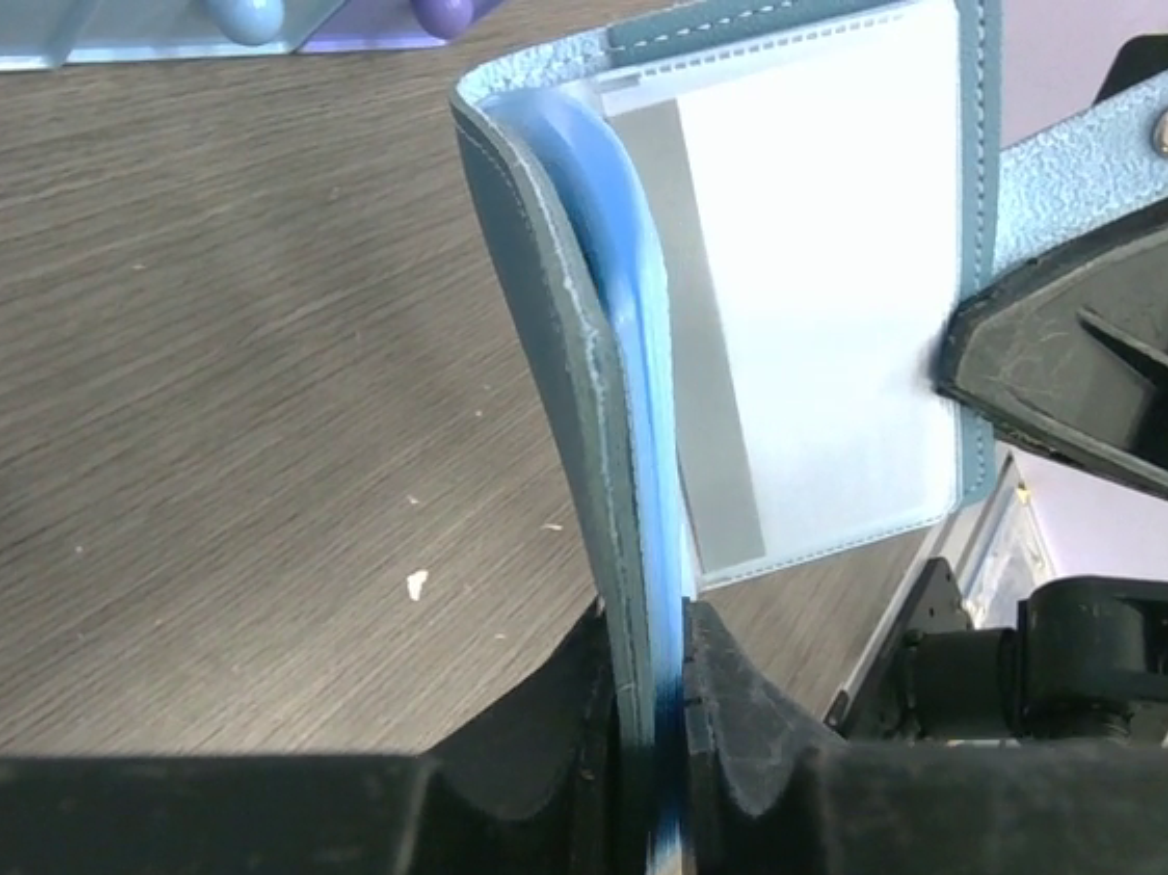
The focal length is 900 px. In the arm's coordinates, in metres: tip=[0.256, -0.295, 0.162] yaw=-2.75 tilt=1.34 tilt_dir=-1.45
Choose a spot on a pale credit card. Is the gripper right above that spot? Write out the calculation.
Pale credit card: pixel (824, 271)
Going straight down, the gripper lands at: (242, 692)
Gap right in the image ≈ 0.001 m
Gap up in the image ≈ 0.049 m
Image right, in the arm's axes = (cos(yaw), sin(yaw)) = (cos(-2.75), sin(-2.75)) = (-0.924, -0.382)
Image up, in the arm's axes = (-sin(yaw), cos(yaw)) = (0.382, -0.924)
Move = gap right · image right + gap up · image up = 0.001 · (-0.924, -0.382) + 0.049 · (0.382, -0.924) = (0.018, -0.046) m
New position = tip + move = (0.256, -0.295) + (0.018, -0.046) = (0.274, -0.341) m
Distance to move = √(0.018² + (-0.046)²) = 0.049 m
Lined up (within 0.02 m)? 0.049 ≥ 0.02, so no
